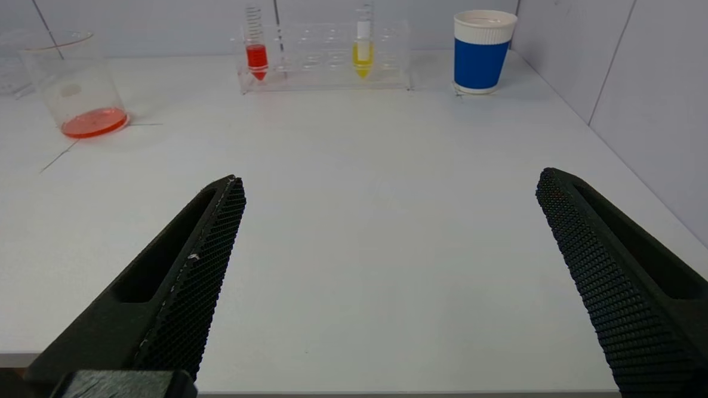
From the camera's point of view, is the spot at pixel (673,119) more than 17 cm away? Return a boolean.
true
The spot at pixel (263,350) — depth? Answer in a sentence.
That's 23.6 cm.
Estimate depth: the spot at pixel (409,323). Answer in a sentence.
I'd estimate 24.7 cm.
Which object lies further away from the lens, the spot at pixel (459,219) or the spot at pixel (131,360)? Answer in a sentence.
The spot at pixel (459,219) is farther.
